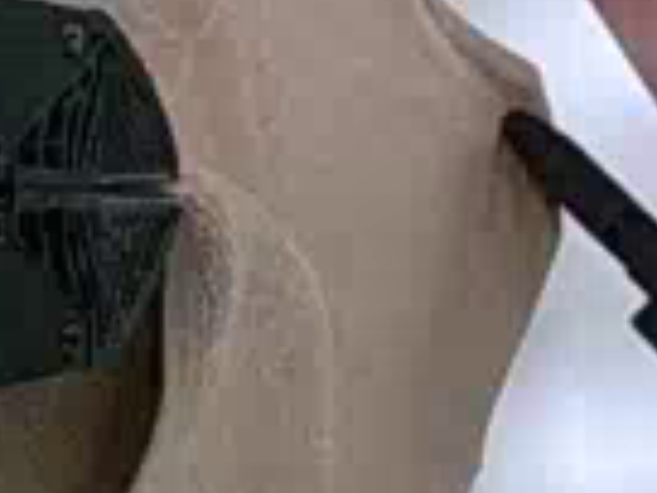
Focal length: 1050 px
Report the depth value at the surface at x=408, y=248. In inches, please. 17.3 in from the camera.
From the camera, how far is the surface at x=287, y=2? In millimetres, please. That's 400 mm.
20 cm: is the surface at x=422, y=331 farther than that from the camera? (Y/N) Y.
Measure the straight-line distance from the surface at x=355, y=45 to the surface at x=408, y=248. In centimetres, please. Roughly 8.6 cm.
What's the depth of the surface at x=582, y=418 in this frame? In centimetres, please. Estimated at 58.2 cm.
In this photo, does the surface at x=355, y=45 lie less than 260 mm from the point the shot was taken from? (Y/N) N.
